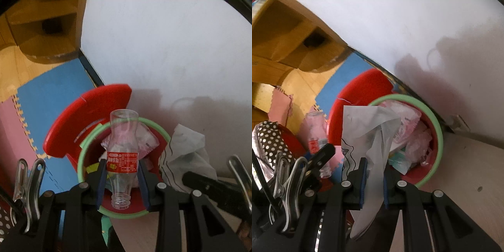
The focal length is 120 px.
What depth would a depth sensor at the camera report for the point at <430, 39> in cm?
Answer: 16.7cm
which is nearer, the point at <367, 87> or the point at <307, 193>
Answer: The point at <307, 193>
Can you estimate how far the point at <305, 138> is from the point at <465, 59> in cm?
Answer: 130.0cm
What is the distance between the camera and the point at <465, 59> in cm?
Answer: 13.9cm
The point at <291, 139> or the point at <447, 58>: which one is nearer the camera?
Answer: The point at <447, 58>
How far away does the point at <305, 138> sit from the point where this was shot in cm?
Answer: 106.4cm
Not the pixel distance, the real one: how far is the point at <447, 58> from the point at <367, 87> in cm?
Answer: 27.3cm
